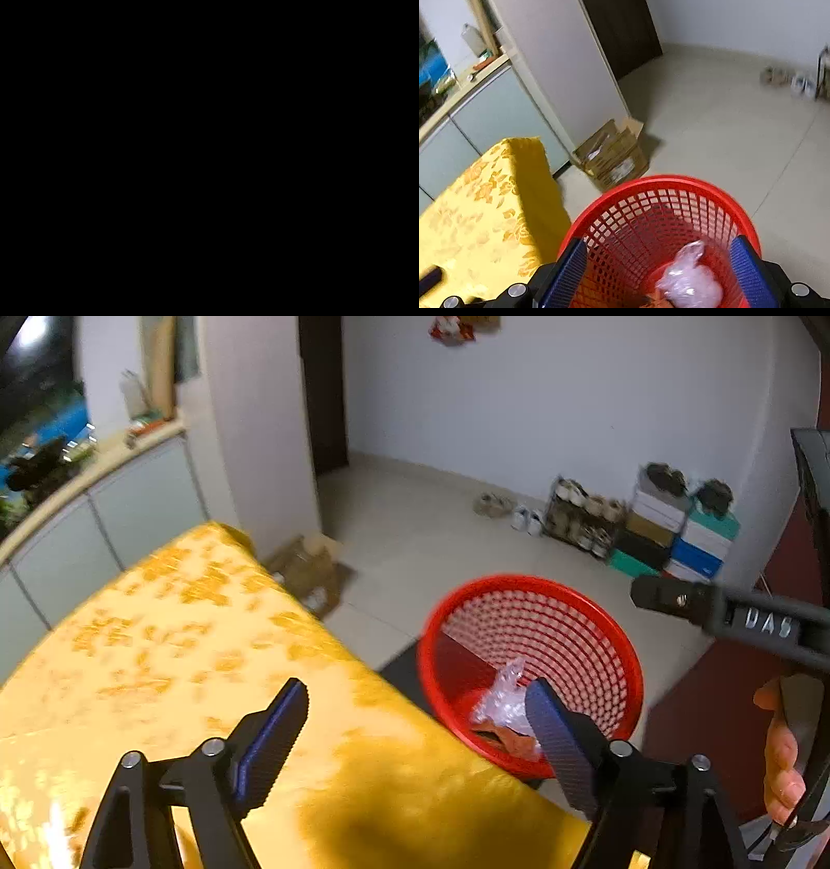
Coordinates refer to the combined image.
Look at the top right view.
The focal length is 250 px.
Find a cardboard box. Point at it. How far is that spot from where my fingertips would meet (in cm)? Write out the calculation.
Where the fingertips would meet: pixel (661, 247), depth: about 12.9 cm
Cardboard box: pixel (616, 151), depth: about 107.6 cm
Ahead = object depth - fingertip depth = 107.6 - 12.9 = 94.7 cm
Right of the fingertips: about -18.7 cm
Down from the fingertips: about -15.6 cm
Straight-line distance = sqrt(ahead^2 + right^2 + down^2) = sqrt(94.7^2 + (-18.7)^2 + (-15.6)^2) = 97.8 cm
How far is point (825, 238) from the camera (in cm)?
77.5
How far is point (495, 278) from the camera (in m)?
0.244
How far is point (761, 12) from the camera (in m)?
1.321
